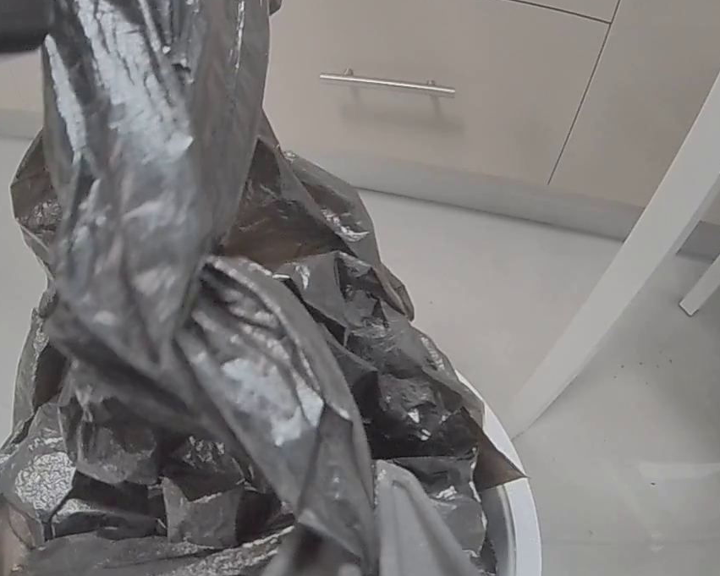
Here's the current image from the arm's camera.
Going straight from the surface at 634,271 to the surface at 492,189 covers 40.6 cm.
In this image, the depth of the surface at 598,395 is roughly 48.5 cm.
Looking at the surface at 492,189 and the surface at 634,271, the one further back is the surface at 492,189.
The camera sees the surface at 674,351 at a depth of 52.9 cm.
Taking depth into account, the surface at 467,19 and the surface at 598,395 are 45.4 cm apart.
